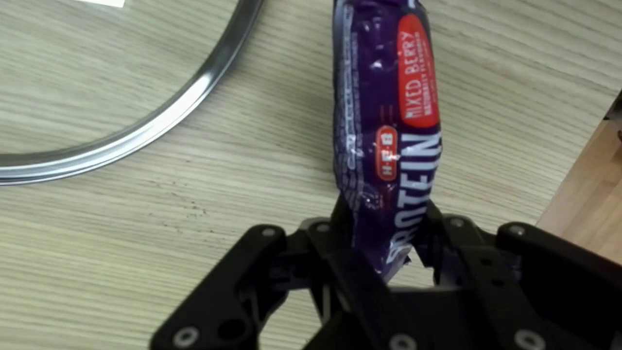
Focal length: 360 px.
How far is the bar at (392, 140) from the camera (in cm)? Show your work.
Physical size ≈ 3.7 cm
Edges: (334, 141), (441, 140)
Apparent size = √((441 − 334)² + (141 − 140)²) = 107 px
Depth = focal length × physical size / apparent size = 360 × 3.7 / 107 = 12.4 cm
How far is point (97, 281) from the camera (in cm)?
22.5
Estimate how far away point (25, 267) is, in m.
0.22
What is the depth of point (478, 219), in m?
0.23
